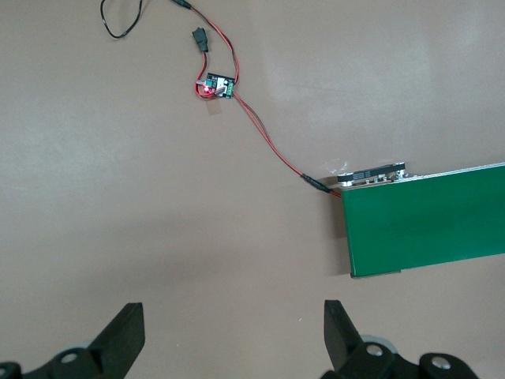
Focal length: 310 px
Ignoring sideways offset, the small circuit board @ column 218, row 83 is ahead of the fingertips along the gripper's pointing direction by 38.6cm.
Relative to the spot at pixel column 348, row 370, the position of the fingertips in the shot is higher.
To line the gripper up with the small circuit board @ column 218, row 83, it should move 5.4cm left and 21.9cm up.
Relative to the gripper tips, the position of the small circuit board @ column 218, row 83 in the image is higher.
